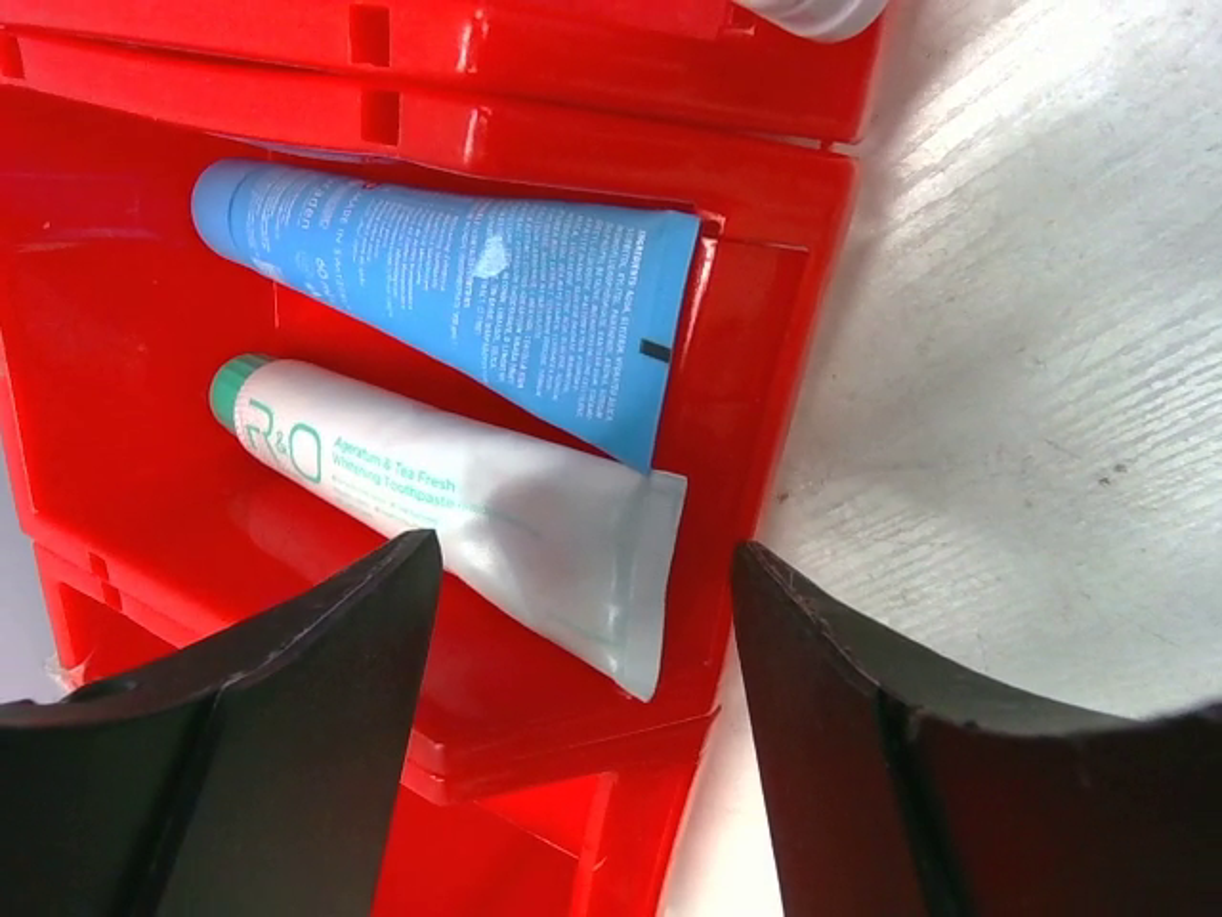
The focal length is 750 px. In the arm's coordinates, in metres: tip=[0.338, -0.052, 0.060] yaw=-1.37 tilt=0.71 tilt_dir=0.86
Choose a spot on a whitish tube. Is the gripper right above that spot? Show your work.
Whitish tube: at (554, 530)
Where the gripper would land: (581, 553)
Error right in the picture ~ -0.006 m
Error up in the picture ~ 0.004 m
Picture right, in the arm's axes = (cos(yaw), sin(yaw)) = (cos(-1.37), sin(-1.37)) = (0.199, -0.980)
Picture up, in the arm's axes = (-sin(yaw), cos(yaw)) = (0.980, 0.199)
Move = error right * picture right + error up * picture up = -0.006 * (0.199, -0.980) + 0.004 * (0.980, 0.199) = (0.003, 0.007) m
New position = tip + move = (0.338, -0.052) + (0.003, 0.007) = (0.341, -0.045) m
Distance to move = sqrt(0.003**2 + 0.007**2) = 0.008 m
Lined up (within 0.02 m)? 0.008 < 0.02, so yes
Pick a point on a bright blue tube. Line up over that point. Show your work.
Bright blue tube: at (548, 300)
Where the gripper would land: (581, 553)
Error right in the picture ~ -0.008 m
Error up in the picture ~ 0.049 m
Picture right, in the arm's axes = (cos(yaw), sin(yaw)) = (cos(-1.37), sin(-1.37)) = (0.199, -0.980)
Picture up, in the arm's axes = (-sin(yaw), cos(yaw)) = (0.980, 0.199)
Move = error right * picture right + error up * picture up = -0.008 * (0.199, -0.980) + 0.049 * (0.980, 0.199) = (0.046, 0.018) m
New position = tip + move = (0.338, -0.052) + (0.046, 0.018) = (0.384, -0.034) m
Distance to move = sqrt(0.046**2 + 0.018**2) = 0.049 m
Lined up to begin with (within 0.02 m)? 0.049 >= 0.02, so no
